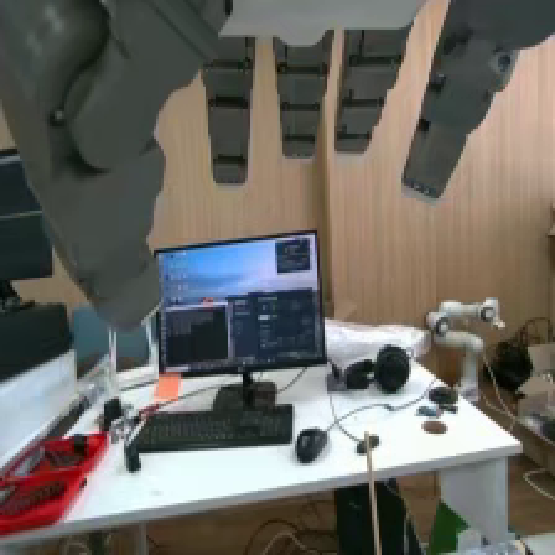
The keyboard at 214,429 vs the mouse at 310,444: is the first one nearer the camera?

no

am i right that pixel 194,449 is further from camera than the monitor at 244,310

no

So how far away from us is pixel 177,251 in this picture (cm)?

110.9 cm.

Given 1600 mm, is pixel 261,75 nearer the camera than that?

no

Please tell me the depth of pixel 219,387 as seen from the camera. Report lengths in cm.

Pixel 219,387 sits about 118.5 cm away.

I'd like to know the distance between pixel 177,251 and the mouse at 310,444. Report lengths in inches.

My estimate is 24.8 in.

